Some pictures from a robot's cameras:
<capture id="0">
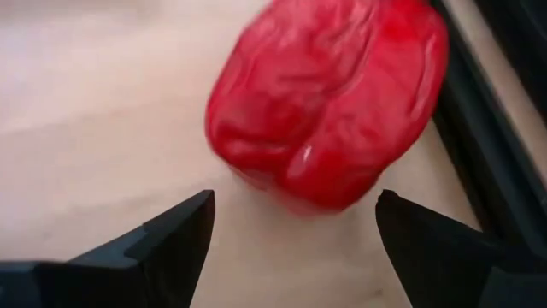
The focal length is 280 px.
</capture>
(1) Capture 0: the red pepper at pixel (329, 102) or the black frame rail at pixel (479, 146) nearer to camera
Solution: red pepper
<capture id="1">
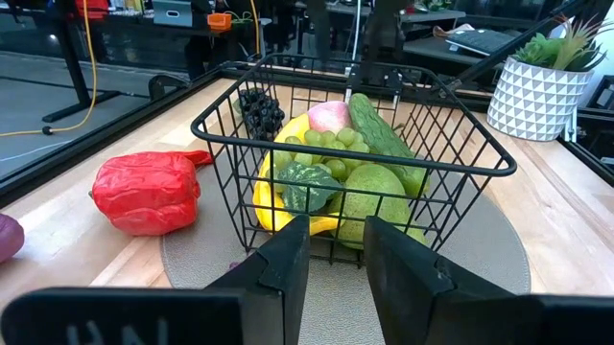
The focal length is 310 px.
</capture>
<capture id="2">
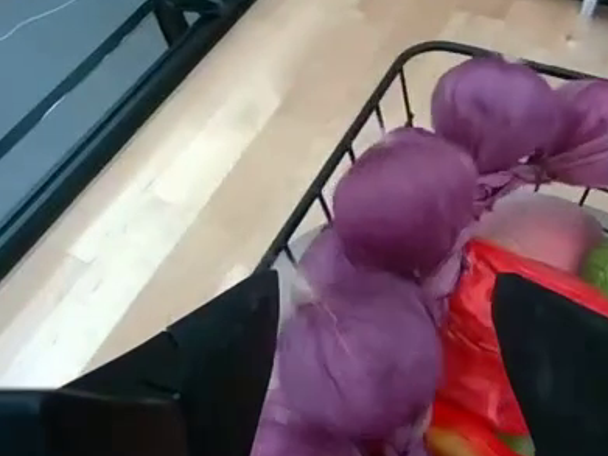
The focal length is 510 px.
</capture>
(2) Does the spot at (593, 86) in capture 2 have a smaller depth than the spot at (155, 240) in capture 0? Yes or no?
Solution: no
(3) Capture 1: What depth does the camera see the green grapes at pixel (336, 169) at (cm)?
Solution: 29.8
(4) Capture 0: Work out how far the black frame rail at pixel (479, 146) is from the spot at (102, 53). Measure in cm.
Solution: 20.1
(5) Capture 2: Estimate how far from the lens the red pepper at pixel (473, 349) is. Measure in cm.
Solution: 16.1
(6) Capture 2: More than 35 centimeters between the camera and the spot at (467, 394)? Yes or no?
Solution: no
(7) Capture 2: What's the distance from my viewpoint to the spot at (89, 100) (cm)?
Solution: 187.1
